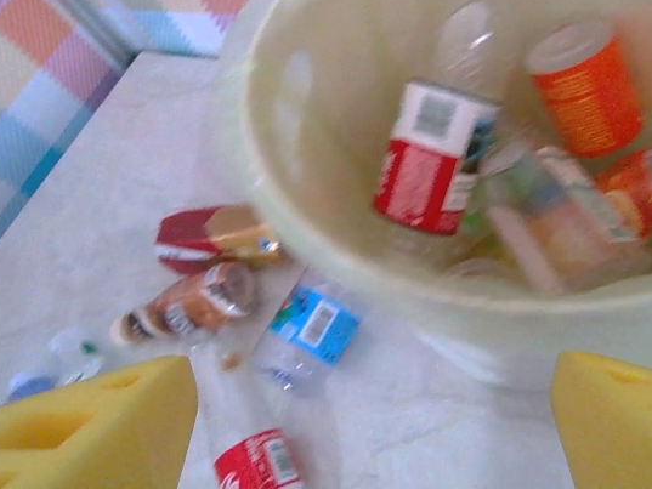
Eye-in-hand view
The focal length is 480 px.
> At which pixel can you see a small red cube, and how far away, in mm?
Small red cube not found.
